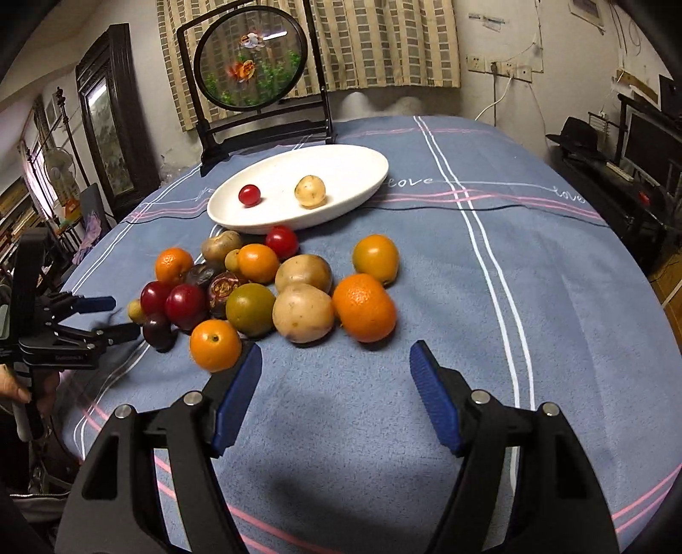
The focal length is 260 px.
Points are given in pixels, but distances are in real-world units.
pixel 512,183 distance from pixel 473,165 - 3.1 in
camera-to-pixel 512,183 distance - 11.3 in
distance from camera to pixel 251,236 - 11.6 in
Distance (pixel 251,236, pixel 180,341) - 5.9 in
